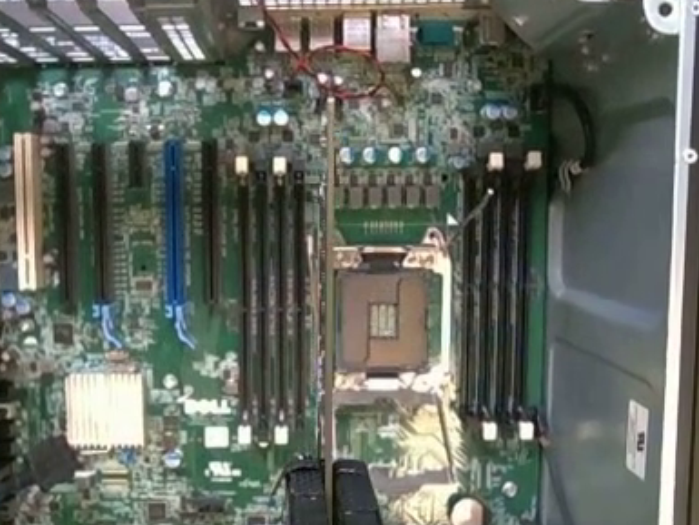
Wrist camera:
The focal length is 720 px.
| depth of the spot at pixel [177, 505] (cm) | 40.5 |
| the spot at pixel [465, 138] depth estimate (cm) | 40.4 |
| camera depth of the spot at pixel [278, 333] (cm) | 40.0 |
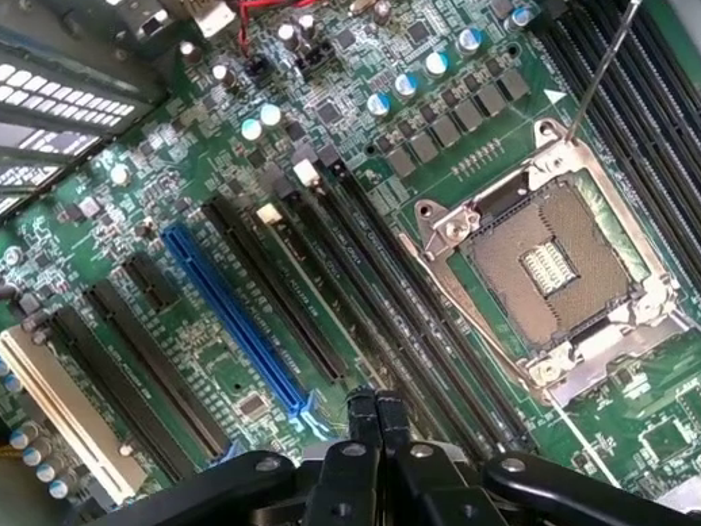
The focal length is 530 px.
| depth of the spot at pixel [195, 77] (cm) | 20.6 |
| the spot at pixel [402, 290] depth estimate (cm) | 21.7 |
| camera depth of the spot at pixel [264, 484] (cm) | 9.6 |
